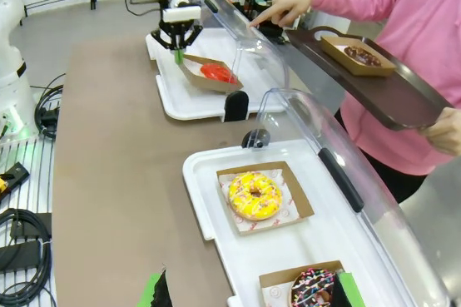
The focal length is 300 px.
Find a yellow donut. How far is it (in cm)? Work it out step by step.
Pixel: (255, 198)
Endpoints: (228, 196), (281, 196)
Size in the image = 281 - 228 = 53 px
Physical size: about 9.4 cm
Distance from the camera = focal length * physical size / size in the image = 300 * 9.4 / 53 = 53.2 cm
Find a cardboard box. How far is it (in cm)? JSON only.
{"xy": [196, 79], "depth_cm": 66.7}
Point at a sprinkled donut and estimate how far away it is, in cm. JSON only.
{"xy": [311, 293], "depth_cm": 41.5}
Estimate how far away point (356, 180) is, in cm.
57.9
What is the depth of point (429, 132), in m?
0.42
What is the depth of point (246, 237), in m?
0.49
